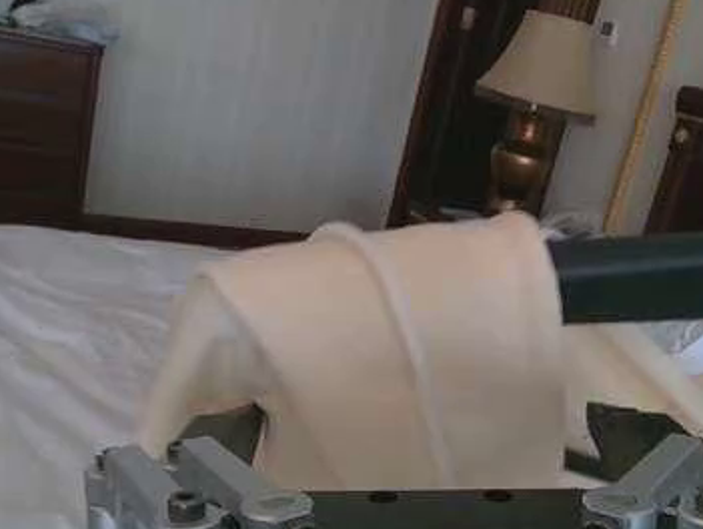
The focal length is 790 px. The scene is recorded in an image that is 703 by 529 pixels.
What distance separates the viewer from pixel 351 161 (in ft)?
12.944

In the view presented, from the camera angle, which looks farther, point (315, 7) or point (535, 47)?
point (315, 7)

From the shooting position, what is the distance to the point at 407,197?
4.016m

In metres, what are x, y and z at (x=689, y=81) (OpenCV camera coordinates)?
(1.054, -0.571, 2.391)

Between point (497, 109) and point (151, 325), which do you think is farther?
point (497, 109)

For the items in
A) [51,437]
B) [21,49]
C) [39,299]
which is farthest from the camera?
[21,49]

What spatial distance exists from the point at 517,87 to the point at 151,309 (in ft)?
5.389

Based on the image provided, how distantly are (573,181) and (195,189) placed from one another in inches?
69.26

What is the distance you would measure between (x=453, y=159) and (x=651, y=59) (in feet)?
4.788

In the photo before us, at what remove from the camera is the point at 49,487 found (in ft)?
2.790

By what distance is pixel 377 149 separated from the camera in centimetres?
397.4

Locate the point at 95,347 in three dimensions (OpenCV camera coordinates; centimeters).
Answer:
(-37.9, 12.3, 118.8)

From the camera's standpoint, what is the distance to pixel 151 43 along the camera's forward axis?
338.9 cm

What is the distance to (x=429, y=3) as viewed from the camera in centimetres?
380.2

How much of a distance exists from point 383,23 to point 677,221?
1.937m

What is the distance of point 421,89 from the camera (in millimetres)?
3902

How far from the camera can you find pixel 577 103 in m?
2.577
